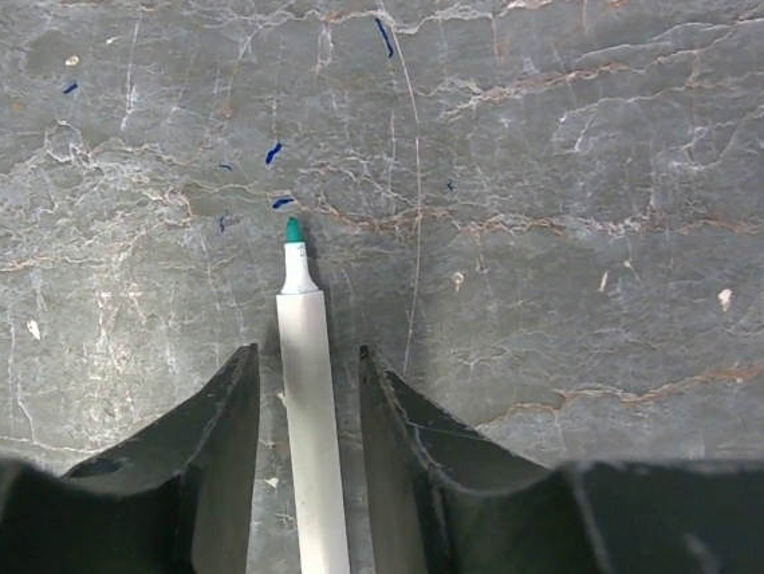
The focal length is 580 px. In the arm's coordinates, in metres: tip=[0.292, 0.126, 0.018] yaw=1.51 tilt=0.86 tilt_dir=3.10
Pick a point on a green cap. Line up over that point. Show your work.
Green cap: at (292, 223)
Going straight down, the gripper lands at: (310, 354)
Gap right in the picture: about -0.005 m
Gap up in the picture: about 0.035 m
Picture right, in the arm's axes = (cos(yaw), sin(yaw)) = (cos(1.51), sin(1.51)) = (0.061, 0.998)
Picture up, in the arm's axes = (-sin(yaw), cos(yaw)) = (-0.998, 0.061)
Move = gap right * picture right + gap up * picture up = -0.005 * (0.061, 0.998) + 0.035 * (-0.998, 0.061) = (-0.035, -0.003) m
Goal = tip + move = (0.292, 0.126) + (-0.035, -0.003) = (0.257, 0.123) m
Distance to move = sqrt((-0.035)^2 + (-0.003)^2) = 0.035 m
Lined up before moving (within 0.02 m)? 0.035 >= 0.02, so no
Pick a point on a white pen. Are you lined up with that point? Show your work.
White pen: at (300, 310)
Going straight down, the gripper lands at: (310, 354)
Gap right in the picture: about -0.003 m
Gap up in the picture: about 0.011 m
Picture right, in the arm's axes = (cos(yaw), sin(yaw)) = (cos(1.51), sin(1.51)) = (0.061, 0.998)
Picture up, in the arm's axes = (-sin(yaw), cos(yaw)) = (-0.998, 0.061)
Move = gap right * picture right + gap up * picture up = -0.003 * (0.061, 0.998) + 0.011 * (-0.998, 0.061) = (-0.011, -0.002) m
Goal = tip + move = (0.292, 0.126) + (-0.011, -0.002) = (0.281, 0.124) m
Distance to move = sqrt((-0.011)^2 + (-0.002)^2) = 0.011 m
Lined up (within 0.02 m)? 0.011 < 0.02, so yes
